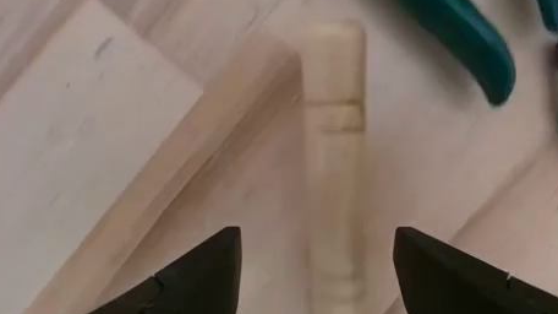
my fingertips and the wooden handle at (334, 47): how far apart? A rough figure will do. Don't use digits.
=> two inches
